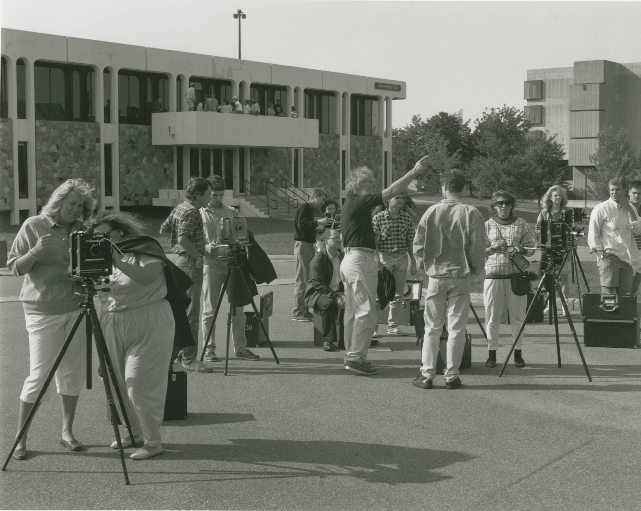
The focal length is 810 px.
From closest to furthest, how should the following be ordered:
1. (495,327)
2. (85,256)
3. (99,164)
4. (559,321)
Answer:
(85,256)
(495,327)
(559,321)
(99,164)

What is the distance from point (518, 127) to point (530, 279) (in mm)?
54303

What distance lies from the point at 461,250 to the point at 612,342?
3.21m

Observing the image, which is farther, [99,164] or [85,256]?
[99,164]

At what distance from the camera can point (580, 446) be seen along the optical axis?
5887 mm

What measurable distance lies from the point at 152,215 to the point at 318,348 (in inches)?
1136

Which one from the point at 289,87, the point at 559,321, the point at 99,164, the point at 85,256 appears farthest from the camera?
the point at 289,87

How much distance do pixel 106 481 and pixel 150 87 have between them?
34.9m

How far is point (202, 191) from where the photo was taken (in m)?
8.26

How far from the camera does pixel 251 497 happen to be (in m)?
4.88

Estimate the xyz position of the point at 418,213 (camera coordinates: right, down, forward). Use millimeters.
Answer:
(5410, -2320, 44781)

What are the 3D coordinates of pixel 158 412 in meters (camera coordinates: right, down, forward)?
(-1.11, 1.07, 5.54)

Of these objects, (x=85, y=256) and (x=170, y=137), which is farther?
(x=170, y=137)

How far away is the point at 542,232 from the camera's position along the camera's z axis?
8.41 m

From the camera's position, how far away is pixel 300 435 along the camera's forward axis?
6.19 m

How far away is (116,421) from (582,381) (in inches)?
189

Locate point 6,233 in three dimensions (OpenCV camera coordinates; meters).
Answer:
(-11.66, -0.81, 30.12)

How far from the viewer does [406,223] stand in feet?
35.3

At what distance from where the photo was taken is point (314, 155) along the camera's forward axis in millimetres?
46062

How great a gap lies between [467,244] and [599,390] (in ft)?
6.09

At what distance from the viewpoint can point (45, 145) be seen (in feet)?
110

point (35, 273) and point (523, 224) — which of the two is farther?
point (523, 224)

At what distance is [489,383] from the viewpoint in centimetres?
795
